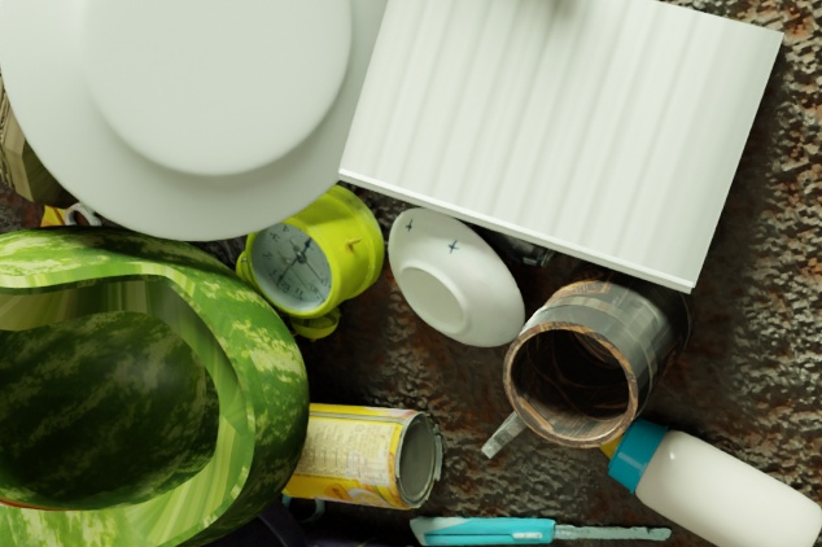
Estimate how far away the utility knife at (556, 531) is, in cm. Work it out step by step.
Opposite edges: (412, 531), (671, 533)
Physical size across the view ≈ 17.3 cm
Apparent size = √((671 - 412)² + (533 - 531)²) = 259 px
Focal length ≈ 1190 px
Depth = focal length × physical size / apparent size = 1190 × 17.3 / 259 = 79.5 cm
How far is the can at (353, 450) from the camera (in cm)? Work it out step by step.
Opposite edges: (303, 448), (442, 464)
Physical size across the view ≈ 9.6 cm
Apparent size = √((442 - 303)² + (464 - 448)²) = 140 px
Depth = focal length × physical size / apparent size = 1190 × 9.6 / 140 = 81.6 cm
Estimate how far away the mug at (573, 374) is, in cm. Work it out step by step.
Opposite edges: (607, 269), (490, 458)
Physical size across the view ≈ 12.7 cm
Apparent size = √((607 - 490)² + (458 - 269)²) = 222 px
Depth = focal length × physical size / apparent size = 1190 × 12.7 / 222 = 68.1 cm
